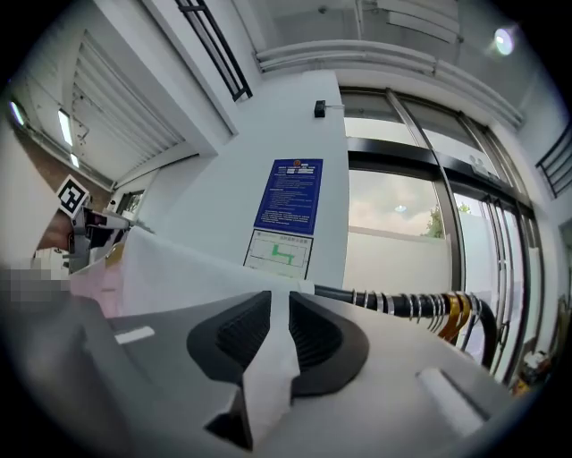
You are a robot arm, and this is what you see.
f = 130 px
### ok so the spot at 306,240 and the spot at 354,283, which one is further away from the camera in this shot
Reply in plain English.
In this photo, of the spot at 306,240 and the spot at 354,283, the more distant one is the spot at 354,283.

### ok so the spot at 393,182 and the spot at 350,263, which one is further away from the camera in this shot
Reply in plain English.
In this photo, of the spot at 393,182 and the spot at 350,263, the more distant one is the spot at 393,182.

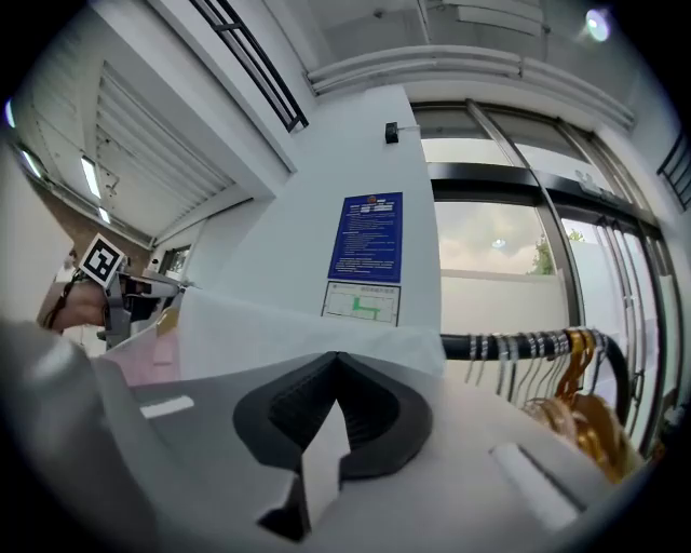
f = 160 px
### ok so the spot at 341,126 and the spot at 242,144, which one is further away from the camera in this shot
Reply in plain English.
In this photo, of the spot at 341,126 and the spot at 242,144, the more distant one is the spot at 341,126.

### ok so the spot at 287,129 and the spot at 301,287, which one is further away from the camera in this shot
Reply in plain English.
In this photo, of the spot at 287,129 and the spot at 301,287, the more distant one is the spot at 287,129.

